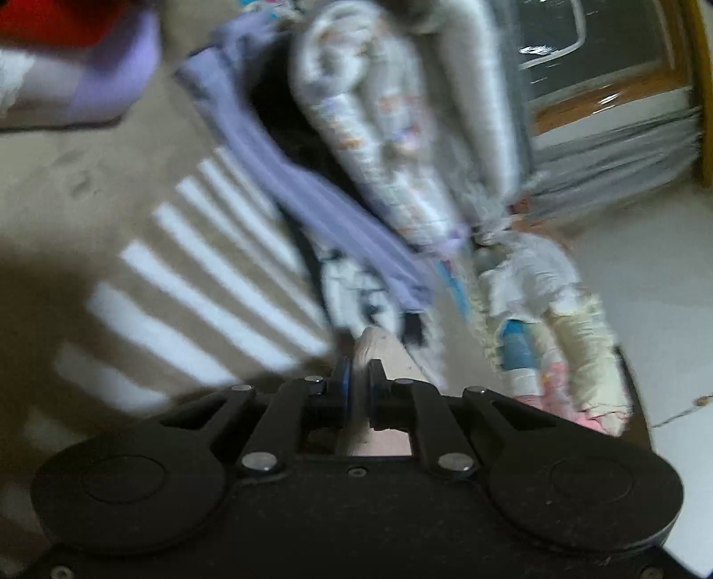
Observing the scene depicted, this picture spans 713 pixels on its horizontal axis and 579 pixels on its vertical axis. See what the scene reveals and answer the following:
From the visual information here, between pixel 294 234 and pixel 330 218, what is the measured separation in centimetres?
3.7

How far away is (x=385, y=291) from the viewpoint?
25.6 centimetres

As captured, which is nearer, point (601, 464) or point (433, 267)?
point (601, 464)

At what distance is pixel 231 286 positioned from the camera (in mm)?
121

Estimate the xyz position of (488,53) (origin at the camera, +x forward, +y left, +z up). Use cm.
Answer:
(12.4, -6.4, 11.5)

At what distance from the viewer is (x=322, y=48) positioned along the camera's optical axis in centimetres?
13.1

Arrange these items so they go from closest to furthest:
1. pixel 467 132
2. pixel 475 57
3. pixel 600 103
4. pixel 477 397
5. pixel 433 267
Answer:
pixel 477 397 → pixel 475 57 → pixel 467 132 → pixel 433 267 → pixel 600 103

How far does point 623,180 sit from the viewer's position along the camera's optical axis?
1382mm

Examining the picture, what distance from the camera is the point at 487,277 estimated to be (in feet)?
3.64

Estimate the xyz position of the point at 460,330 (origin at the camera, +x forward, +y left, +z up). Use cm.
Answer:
(48.5, -15.6, -6.5)

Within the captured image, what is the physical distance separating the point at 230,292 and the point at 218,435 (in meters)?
0.06

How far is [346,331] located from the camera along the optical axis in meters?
0.19

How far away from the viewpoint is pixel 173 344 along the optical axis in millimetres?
89

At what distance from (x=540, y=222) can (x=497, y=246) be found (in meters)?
0.64

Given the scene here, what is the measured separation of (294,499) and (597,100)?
1.95 metres

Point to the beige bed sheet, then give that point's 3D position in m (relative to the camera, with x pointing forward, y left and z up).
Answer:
(112, 178), at (0.084, 0.081, 0.036)

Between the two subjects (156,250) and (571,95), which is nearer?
(156,250)

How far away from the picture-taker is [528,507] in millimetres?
44
